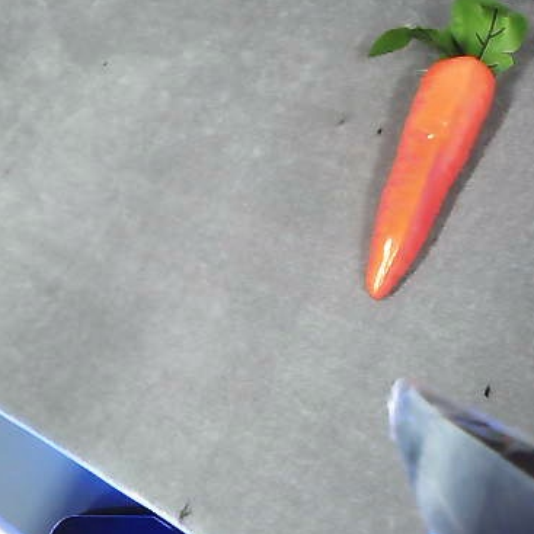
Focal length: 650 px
The lateral move that lines the hand up with the carrot at pixel (x=429, y=172) is 5.4 inches right.
Depth-wise, along the approach, the carrot at pixel (x=429, y=172) lies in front of the fingers by 8.9 inches.
